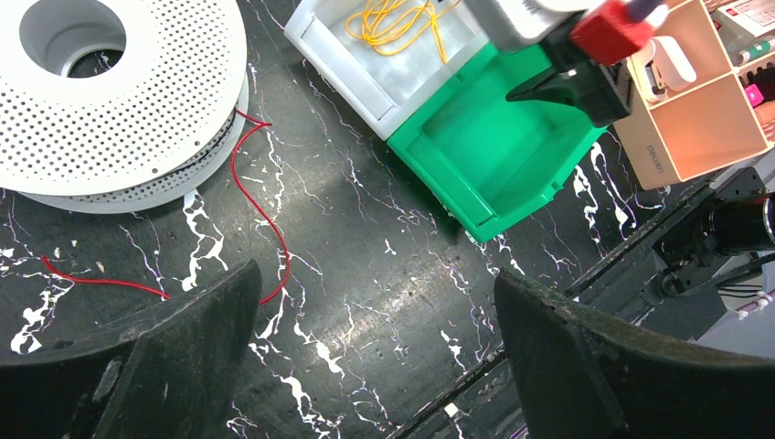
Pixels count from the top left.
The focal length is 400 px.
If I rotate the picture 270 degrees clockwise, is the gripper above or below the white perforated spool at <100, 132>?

above

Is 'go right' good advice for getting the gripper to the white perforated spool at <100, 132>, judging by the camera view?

no

